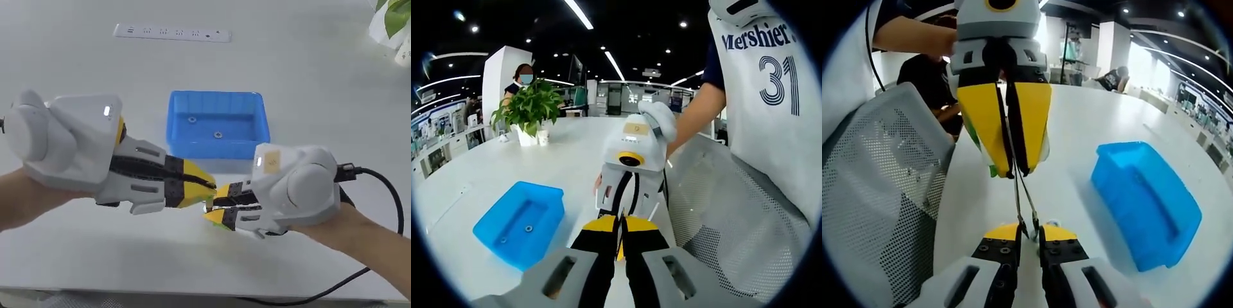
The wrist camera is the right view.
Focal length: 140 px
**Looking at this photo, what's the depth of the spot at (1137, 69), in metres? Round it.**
2.80

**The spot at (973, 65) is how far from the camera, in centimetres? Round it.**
8

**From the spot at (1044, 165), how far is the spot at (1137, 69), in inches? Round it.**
195

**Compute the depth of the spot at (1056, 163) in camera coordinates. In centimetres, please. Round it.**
21

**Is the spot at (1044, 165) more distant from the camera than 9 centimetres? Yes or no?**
yes

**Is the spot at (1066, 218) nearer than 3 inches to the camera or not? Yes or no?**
no

